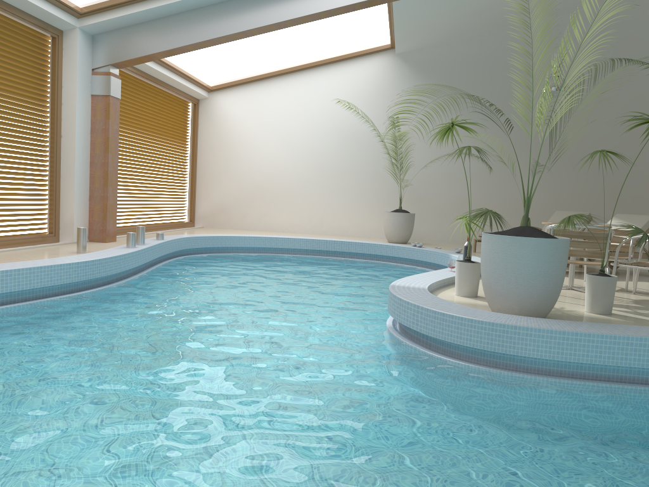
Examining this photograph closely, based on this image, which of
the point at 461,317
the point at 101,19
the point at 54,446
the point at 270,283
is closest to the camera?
the point at 54,446

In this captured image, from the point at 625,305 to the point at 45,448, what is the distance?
4.98 meters

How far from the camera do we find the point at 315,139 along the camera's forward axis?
42.4 ft

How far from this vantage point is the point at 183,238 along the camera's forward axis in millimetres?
9351

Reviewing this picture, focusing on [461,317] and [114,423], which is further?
[461,317]

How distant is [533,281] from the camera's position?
4153 millimetres

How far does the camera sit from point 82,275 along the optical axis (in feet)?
18.9

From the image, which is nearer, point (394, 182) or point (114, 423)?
point (114, 423)

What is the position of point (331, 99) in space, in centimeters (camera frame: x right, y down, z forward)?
(15, -328, 1280)

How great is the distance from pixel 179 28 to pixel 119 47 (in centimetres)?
95

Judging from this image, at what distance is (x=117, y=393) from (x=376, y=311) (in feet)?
10.2

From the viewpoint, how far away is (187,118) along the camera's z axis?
43.5ft

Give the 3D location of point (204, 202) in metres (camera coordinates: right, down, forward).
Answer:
(-2.86, -0.97, 13.40)

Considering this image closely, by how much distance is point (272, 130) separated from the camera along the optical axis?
13044 mm

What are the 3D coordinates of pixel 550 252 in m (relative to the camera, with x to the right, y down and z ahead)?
(1.66, 0.07, 4.13)

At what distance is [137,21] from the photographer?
26.6 feet

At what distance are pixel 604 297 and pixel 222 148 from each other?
10.1 m

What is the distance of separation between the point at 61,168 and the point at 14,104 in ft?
3.45

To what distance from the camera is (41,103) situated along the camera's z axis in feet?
26.4

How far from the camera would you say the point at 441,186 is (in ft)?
41.3

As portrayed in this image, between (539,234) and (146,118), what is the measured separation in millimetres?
8870

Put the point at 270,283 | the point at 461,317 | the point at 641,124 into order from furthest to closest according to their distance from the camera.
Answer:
the point at 270,283 → the point at 641,124 → the point at 461,317

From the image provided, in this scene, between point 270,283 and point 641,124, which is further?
point 270,283
